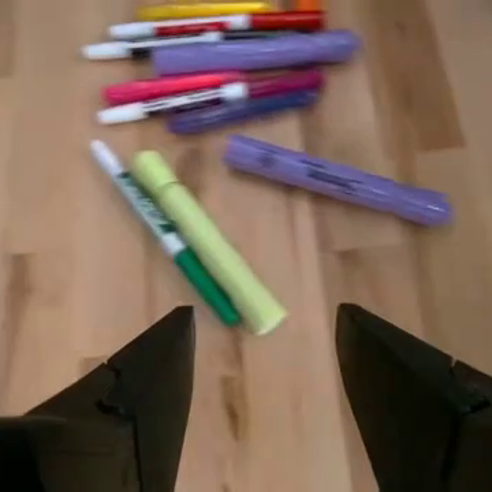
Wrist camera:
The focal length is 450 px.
- To help a person at the camera spot the lime marker at x=208, y=242, should I tell them it's right or left of the purple marker at x=338, y=178? Return JSON.
- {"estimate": "left"}
- Rotate the picture 90 degrees clockwise: which edge, bottom or top, is the purple marker at x=338, y=178 now closer to? Return JSON.
- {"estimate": "bottom"}
